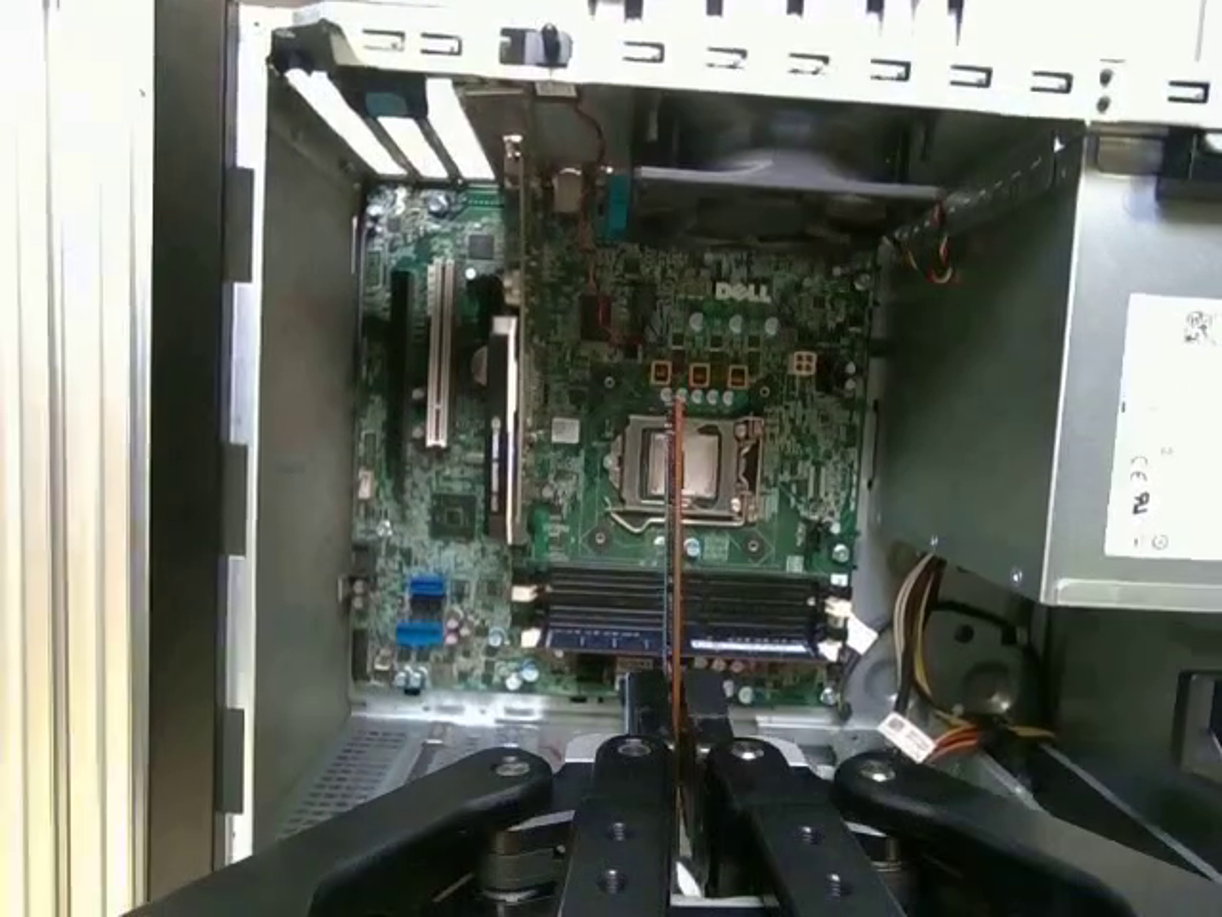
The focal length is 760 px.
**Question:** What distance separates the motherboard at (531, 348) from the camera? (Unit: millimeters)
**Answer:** About 307 mm.

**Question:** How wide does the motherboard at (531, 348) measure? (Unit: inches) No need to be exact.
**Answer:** About 10 in.

